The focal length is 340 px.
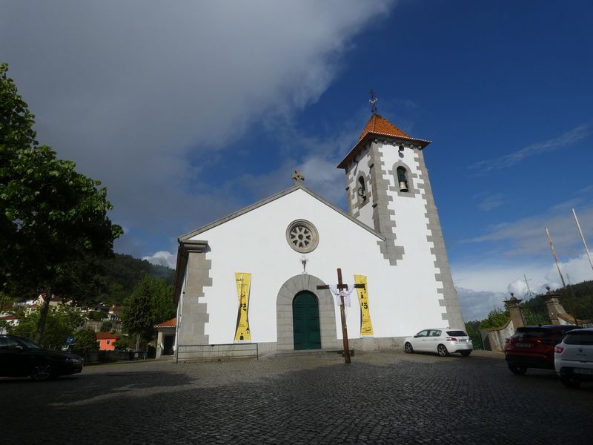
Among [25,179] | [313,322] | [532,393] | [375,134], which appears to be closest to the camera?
[532,393]

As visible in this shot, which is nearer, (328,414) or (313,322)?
(328,414)

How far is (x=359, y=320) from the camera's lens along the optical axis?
18.4 metres

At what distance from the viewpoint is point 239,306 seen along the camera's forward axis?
16.4m

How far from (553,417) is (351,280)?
44.2 ft

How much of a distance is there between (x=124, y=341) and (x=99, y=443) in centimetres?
7768

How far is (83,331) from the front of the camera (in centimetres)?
5247

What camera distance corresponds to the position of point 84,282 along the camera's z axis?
1037 inches

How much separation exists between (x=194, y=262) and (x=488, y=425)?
13.8 metres

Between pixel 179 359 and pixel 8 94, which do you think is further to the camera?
pixel 179 359

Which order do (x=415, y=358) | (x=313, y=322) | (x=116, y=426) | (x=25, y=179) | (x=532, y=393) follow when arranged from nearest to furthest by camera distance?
(x=116, y=426) → (x=532, y=393) → (x=25, y=179) → (x=415, y=358) → (x=313, y=322)

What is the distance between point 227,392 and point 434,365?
8.36 meters

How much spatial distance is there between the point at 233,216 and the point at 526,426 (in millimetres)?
14954

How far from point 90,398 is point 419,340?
50.3ft

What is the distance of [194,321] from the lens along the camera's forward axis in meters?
15.6

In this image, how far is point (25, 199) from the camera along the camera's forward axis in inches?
342

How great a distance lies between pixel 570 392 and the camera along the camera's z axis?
7.70m

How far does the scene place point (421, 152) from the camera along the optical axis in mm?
25703

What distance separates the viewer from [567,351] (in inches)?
331

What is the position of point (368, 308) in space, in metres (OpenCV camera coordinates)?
(3.96, 4.73, 18.80)

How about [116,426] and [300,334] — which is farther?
[300,334]

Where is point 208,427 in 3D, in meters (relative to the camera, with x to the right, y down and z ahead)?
(-1.29, 3.00, 5.03)

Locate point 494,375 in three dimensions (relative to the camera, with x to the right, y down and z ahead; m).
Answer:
(5.86, 4.52, 10.15)
